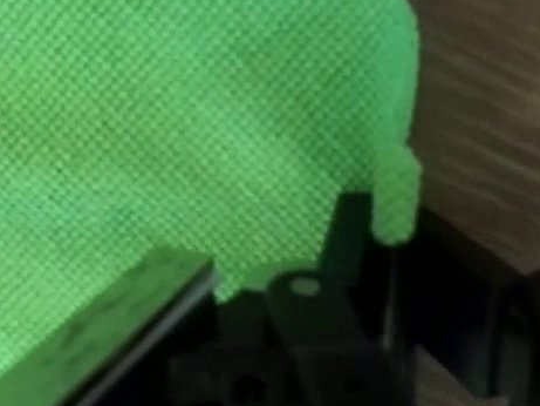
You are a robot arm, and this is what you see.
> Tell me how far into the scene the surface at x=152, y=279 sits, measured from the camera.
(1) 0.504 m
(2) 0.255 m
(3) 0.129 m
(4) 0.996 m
3
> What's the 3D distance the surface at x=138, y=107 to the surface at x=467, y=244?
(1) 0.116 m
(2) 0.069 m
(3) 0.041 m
2
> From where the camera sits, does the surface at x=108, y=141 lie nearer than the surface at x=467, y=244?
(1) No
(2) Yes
1
